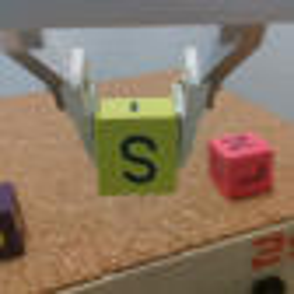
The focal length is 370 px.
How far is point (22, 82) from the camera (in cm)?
86.9
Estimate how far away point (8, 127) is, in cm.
43.0
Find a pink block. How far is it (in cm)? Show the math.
Pixel: (239, 166)
Edge pixels: (238, 134), (244, 193)
Size in pixels = sqrt((244 - 238)**2 + (193 - 134)**2) = 59 px
Actual size ~ 4.3 cm
Distance = focal length * actual size / size in pixels = 370 * 4.3 / 59 = 27.0 cm
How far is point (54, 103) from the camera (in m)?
0.495
